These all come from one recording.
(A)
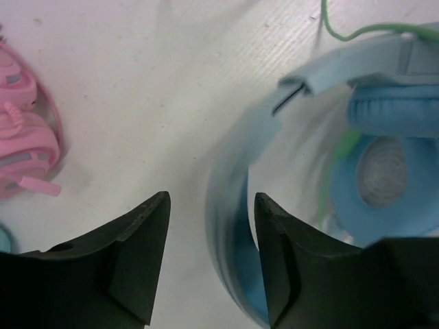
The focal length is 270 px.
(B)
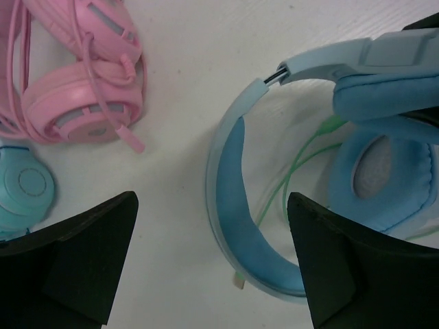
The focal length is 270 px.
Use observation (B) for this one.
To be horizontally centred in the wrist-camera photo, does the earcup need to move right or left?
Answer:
right
